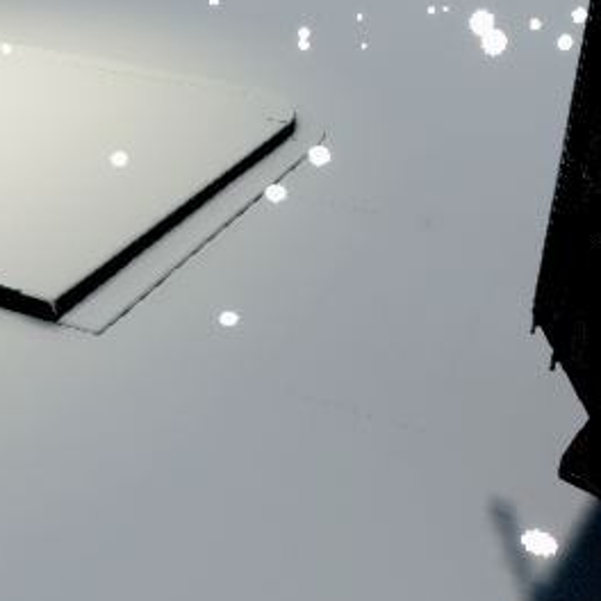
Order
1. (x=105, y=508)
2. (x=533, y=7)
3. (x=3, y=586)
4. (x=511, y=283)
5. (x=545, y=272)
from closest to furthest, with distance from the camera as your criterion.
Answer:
(x=545, y=272)
(x=3, y=586)
(x=105, y=508)
(x=511, y=283)
(x=533, y=7)

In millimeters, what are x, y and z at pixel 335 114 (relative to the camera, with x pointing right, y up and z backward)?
(564, 2676, -10521)

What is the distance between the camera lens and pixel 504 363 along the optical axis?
19.4 feet

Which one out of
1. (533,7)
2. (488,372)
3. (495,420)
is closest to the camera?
(495,420)

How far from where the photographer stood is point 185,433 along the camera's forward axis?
17.8ft

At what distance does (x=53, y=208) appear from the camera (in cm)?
778

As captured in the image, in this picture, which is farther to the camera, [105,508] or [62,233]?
[62,233]

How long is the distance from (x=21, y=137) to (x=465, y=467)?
6919 millimetres

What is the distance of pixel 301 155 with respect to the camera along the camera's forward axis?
9.22 m

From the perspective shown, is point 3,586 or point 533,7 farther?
point 533,7

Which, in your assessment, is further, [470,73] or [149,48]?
[149,48]

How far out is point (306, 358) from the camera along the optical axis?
6.09 meters

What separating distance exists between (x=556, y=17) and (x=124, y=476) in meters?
13.9

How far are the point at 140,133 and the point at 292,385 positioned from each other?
4.88 m

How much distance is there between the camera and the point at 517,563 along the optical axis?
4.38 meters

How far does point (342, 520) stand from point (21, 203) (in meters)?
5.03

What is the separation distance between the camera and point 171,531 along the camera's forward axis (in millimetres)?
4754

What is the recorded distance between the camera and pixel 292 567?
4.46 m

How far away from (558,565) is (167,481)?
103 inches

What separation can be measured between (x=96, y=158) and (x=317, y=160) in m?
4.44

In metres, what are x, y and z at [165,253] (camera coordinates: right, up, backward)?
(-1.27, 0.46, -7.35)

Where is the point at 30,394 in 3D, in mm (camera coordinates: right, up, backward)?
(-2017, -721, -5872)

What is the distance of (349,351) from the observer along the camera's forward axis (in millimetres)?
6120
